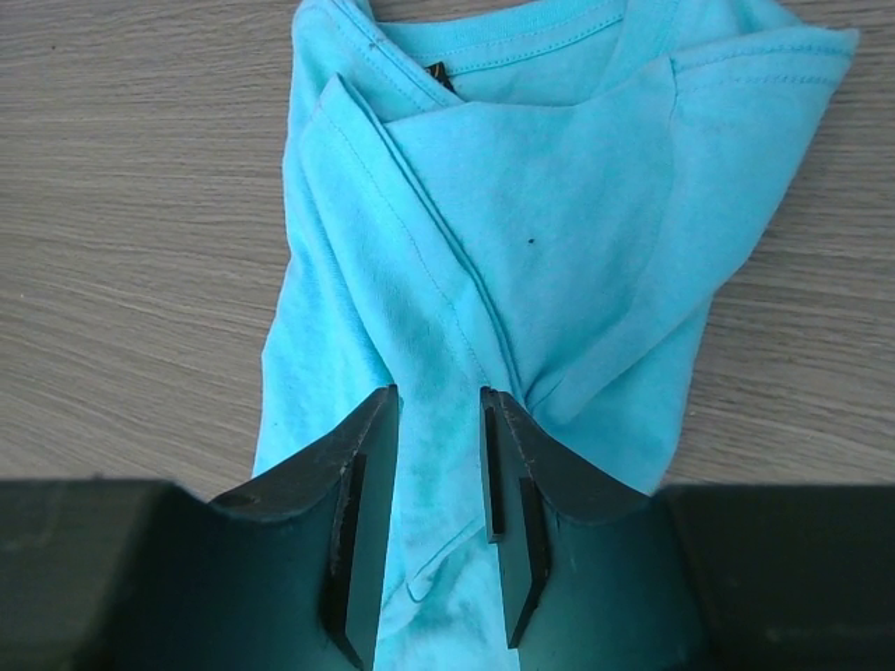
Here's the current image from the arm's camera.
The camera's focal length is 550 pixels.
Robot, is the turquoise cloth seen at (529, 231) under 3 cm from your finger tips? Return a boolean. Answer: false
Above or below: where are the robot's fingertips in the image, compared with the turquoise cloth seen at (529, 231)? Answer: below
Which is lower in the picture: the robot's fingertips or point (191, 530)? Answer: point (191, 530)
